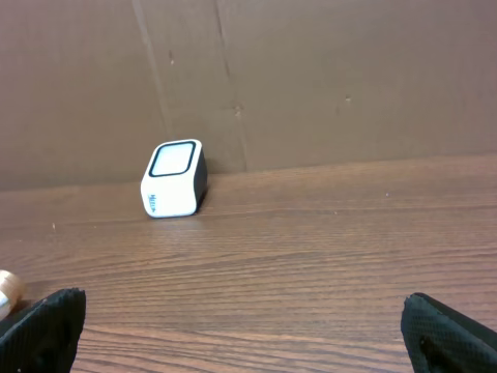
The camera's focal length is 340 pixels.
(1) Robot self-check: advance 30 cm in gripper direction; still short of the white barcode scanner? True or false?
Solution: true
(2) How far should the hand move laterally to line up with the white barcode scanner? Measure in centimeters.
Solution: left by 10.9
